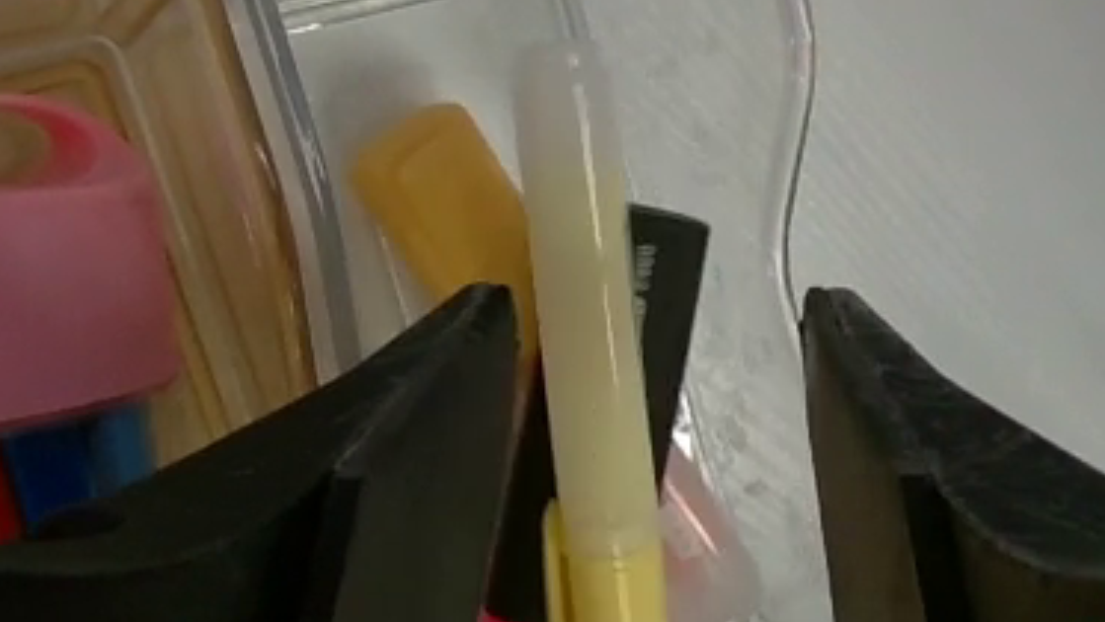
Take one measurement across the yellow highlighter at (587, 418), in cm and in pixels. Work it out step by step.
True size ≈ 1.4 cm
Endpoints: (548, 423), (642, 413)
Apparent size = √((642 − 548)² + (423 − 413)²) = 95 px
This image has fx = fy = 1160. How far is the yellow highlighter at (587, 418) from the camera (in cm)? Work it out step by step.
Depth = focal length × true size ÷ apparent size = 1160 × 1.4 ÷ 95 = 17.1 cm
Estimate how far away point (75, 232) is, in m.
0.14
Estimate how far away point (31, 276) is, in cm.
13.9
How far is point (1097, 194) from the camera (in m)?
0.30
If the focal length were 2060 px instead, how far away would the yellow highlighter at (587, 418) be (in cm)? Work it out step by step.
Depth = focal length × true size ÷ apparent size = 2060 × 1.4 ÷ 95 = 30.4 cm
